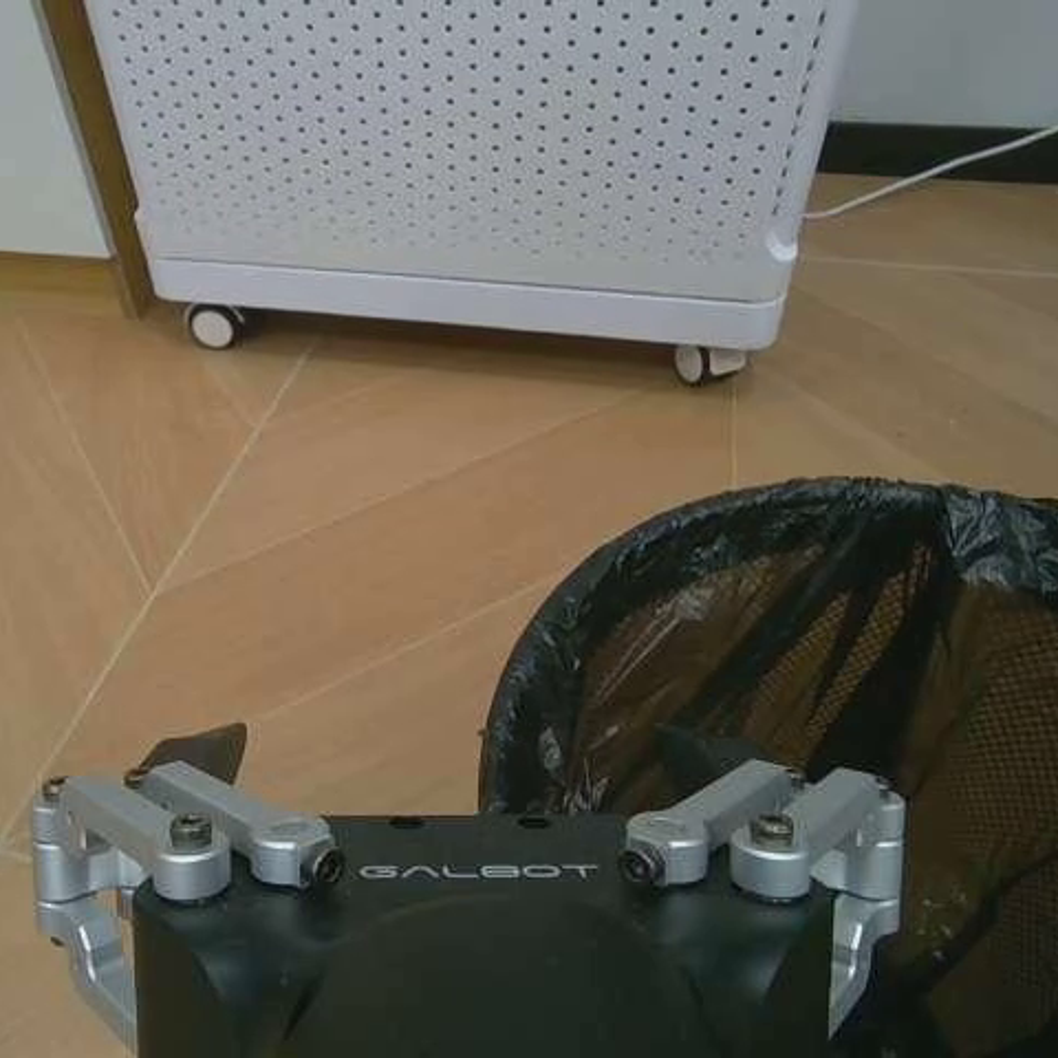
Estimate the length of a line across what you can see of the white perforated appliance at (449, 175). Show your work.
True span ≈ 54.2 cm
Opposite edges: (133, 175), (810, 175)
Span in the image = 810 − 133 = 677 px
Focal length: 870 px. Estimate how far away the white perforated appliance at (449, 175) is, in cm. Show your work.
Depth = focal length × true span / span in the image = 870 × 54.2 / 677 = 69.7 cm
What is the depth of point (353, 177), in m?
0.696
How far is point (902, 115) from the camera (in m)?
1.019
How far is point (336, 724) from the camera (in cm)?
54.6
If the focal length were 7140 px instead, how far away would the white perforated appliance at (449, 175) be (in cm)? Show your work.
Depth = focal length × true span / span in the image = 7140 × 54.2 / 677 = 571.6 cm
